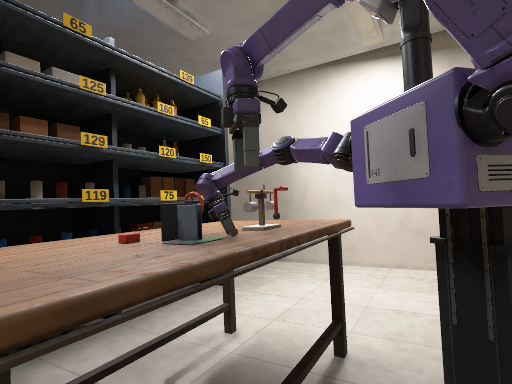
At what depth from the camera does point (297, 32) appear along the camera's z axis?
56.0cm

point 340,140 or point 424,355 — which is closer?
point 340,140

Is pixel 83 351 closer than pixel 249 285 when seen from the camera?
Yes

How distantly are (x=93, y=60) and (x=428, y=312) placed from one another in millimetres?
3425

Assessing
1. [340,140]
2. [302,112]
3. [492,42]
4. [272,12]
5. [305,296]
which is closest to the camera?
[492,42]

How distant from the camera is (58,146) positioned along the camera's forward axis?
2043 mm

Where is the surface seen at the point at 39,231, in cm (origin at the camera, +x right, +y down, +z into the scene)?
(-178.6, 32.6, 253.9)

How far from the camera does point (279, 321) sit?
245.0cm

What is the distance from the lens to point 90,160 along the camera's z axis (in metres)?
2.656

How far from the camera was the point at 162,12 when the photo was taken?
3.111 m

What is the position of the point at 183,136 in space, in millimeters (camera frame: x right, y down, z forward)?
(-862, -660, 3661)

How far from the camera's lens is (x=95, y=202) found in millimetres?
2239

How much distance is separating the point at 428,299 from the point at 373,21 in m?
2.978

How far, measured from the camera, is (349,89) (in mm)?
4421

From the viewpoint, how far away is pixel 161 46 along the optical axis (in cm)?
392.8

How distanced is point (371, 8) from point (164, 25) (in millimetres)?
3363

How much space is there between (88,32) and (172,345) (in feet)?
7.564

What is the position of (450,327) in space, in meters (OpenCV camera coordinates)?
(0.484, 0.337, 0.767)

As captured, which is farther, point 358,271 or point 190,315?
point 358,271

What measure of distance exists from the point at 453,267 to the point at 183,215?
82.2 cm

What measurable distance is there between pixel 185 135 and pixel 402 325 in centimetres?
285.6

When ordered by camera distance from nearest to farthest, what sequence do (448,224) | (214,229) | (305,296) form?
(448,224), (214,229), (305,296)

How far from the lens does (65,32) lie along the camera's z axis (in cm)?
212.5
